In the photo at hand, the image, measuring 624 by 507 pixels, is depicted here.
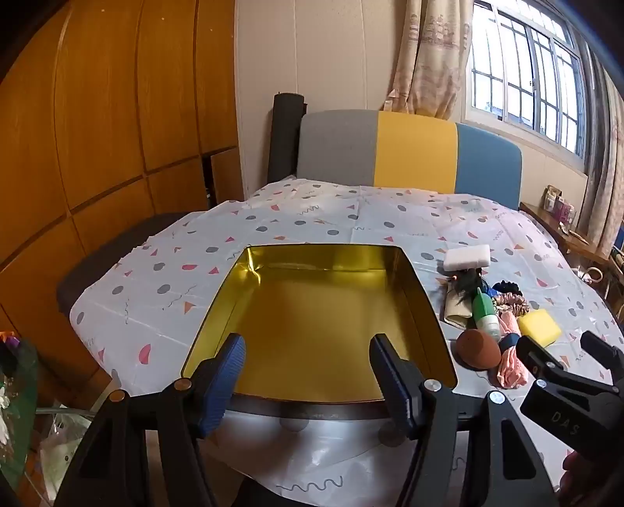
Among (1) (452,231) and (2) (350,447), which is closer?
(2) (350,447)

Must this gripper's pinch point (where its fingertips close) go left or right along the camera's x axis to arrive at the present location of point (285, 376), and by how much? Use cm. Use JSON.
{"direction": "left", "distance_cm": 2.5}

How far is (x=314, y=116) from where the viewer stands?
1012mm

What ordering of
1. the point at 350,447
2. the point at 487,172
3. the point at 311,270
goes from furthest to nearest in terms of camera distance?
the point at 487,172, the point at 311,270, the point at 350,447

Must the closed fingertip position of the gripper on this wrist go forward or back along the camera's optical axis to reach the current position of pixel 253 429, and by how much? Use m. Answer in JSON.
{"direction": "forward", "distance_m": 0.075}

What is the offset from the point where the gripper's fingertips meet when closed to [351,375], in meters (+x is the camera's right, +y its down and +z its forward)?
(0.052, 0.085, 0.128)

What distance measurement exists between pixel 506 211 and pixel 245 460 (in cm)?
97.6

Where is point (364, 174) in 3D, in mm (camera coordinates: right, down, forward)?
(263, -445, 1007)

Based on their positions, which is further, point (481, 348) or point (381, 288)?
point (381, 288)

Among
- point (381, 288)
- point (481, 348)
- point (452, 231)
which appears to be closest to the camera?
point (481, 348)

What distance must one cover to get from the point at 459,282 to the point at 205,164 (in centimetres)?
129.1

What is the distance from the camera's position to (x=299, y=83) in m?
1.073

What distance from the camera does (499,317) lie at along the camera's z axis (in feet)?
0.947

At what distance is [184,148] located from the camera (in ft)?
3.134

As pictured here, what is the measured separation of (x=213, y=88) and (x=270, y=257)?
1239 millimetres

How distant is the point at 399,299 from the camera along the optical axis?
36.1 cm

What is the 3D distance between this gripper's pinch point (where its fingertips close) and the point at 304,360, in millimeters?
164

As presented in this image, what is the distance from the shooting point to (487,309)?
27.4 centimetres

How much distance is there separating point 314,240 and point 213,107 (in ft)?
3.757

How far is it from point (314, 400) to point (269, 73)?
1.599 m

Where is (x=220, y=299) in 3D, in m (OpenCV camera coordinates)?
(-0.118, 0.038, 0.312)

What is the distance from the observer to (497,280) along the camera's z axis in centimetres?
39.8

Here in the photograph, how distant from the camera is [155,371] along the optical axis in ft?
0.831

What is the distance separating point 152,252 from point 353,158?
0.904 metres

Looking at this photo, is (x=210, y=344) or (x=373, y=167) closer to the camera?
(x=210, y=344)

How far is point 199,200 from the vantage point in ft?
3.839

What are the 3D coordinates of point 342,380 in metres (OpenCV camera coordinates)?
(0.041, 0.124, 0.253)
